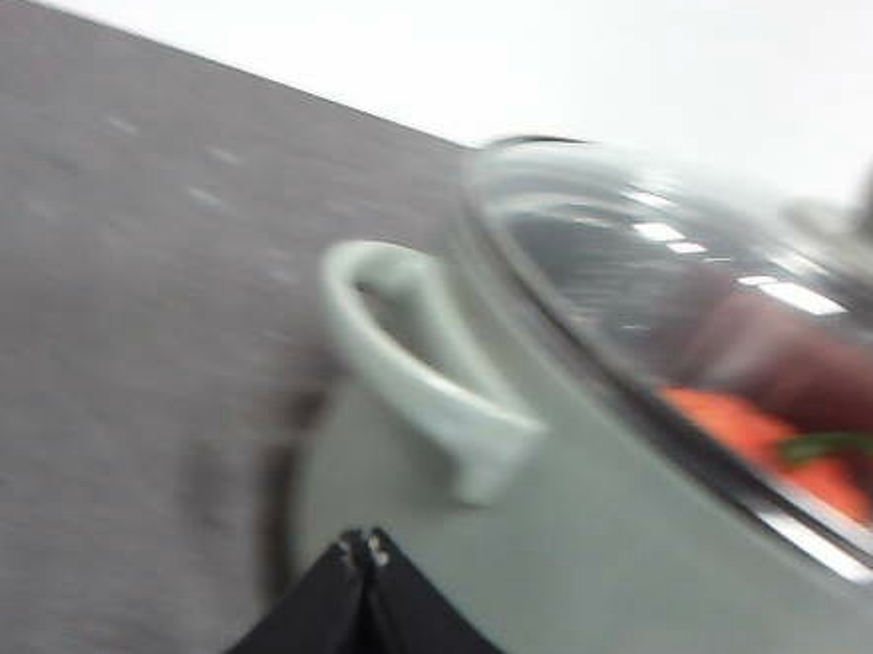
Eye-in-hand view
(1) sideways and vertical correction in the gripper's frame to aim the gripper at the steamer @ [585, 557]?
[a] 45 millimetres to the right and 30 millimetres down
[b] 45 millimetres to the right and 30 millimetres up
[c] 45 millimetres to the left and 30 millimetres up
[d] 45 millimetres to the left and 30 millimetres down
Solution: a
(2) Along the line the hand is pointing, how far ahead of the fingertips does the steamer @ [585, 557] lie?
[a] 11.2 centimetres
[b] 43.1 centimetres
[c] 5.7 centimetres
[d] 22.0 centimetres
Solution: c
